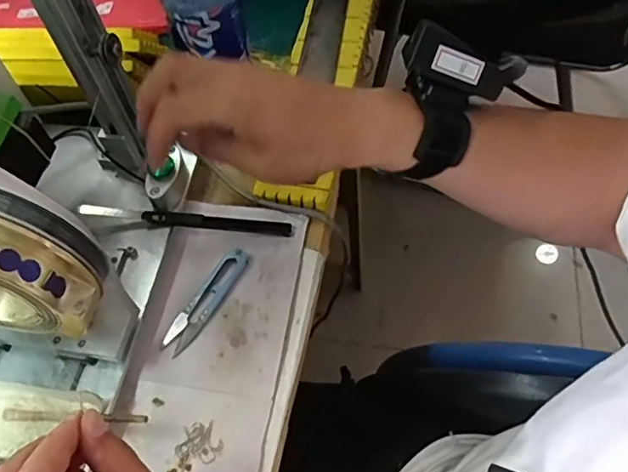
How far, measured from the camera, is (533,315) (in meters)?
1.092

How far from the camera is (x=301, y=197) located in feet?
1.584

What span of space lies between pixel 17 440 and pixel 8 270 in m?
0.173

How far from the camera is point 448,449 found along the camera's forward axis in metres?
0.507

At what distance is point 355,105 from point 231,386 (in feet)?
0.728

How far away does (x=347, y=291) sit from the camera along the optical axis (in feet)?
3.691

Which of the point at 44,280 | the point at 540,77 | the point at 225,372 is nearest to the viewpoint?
the point at 44,280

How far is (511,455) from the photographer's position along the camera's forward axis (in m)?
0.383

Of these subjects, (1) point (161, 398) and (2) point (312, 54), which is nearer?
(1) point (161, 398)

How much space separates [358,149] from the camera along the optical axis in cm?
37.2

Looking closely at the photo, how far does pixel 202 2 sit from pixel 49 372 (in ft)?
1.062

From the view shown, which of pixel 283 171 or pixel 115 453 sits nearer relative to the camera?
pixel 115 453

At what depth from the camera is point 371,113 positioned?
1.228ft

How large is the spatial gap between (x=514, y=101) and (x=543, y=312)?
784mm

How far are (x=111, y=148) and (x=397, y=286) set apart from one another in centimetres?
74.7

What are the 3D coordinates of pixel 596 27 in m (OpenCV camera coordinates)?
(0.446, -0.329, 0.893)

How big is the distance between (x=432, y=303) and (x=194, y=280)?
2.468ft

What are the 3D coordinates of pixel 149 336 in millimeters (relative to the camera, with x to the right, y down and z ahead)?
(-130, 79, 427)

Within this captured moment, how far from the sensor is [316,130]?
36.3cm

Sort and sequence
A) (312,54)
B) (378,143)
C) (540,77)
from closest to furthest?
(378,143), (312,54), (540,77)

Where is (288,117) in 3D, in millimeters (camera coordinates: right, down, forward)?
(-17, -77, 358)

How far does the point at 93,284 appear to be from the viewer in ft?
1.005

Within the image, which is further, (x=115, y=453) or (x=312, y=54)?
(x=312, y=54)
